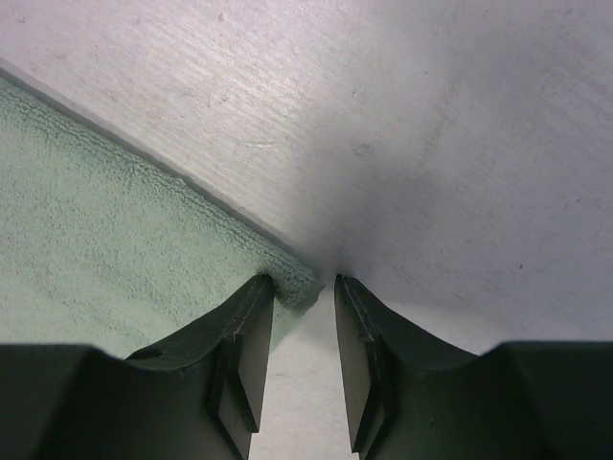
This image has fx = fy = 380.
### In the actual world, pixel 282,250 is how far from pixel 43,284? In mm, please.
144 mm

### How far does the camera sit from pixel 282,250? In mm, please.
145 mm

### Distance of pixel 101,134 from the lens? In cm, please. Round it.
13 cm

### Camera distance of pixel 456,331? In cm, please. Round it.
15 cm

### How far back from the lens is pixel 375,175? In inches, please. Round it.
5 in

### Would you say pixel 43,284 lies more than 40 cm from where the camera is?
no

